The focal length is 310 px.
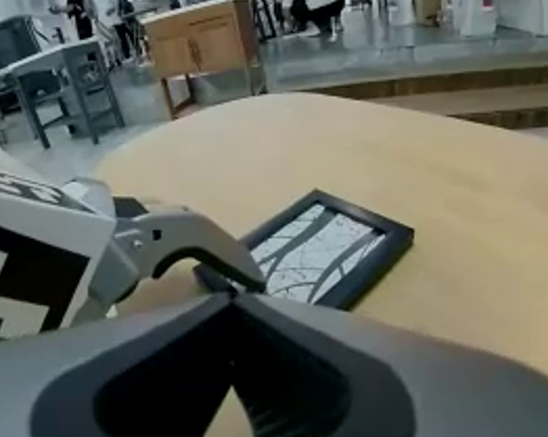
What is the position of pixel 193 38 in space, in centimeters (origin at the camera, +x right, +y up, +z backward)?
(-43.3, 97.3, -149.3)

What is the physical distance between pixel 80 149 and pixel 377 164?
2370mm

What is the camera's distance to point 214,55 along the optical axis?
153.7 cm

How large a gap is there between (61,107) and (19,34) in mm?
1271

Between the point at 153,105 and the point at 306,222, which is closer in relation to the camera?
the point at 306,222

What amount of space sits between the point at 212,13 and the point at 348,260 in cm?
161.8

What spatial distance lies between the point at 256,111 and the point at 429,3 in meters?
2.840

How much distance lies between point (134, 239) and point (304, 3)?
3414 millimetres

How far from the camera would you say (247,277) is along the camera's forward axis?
22.7 centimetres

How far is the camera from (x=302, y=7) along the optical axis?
2.778m

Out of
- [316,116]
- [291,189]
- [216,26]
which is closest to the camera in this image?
[291,189]

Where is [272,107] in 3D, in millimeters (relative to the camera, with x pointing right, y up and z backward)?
(1, 223, -616)

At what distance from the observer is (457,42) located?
1.644m

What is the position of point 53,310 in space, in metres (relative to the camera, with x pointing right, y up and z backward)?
(-0.083, -0.040, -0.108)

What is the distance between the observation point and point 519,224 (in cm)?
25.3

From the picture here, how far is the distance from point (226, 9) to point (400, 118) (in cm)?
135.4

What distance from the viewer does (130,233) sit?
0.153 meters

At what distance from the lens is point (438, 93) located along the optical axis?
1.474 m

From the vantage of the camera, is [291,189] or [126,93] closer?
[291,189]

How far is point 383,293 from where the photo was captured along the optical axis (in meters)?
0.235

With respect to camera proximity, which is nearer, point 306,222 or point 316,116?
point 306,222

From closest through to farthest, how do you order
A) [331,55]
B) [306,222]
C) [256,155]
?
[306,222] < [256,155] < [331,55]

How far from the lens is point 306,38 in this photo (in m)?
2.775
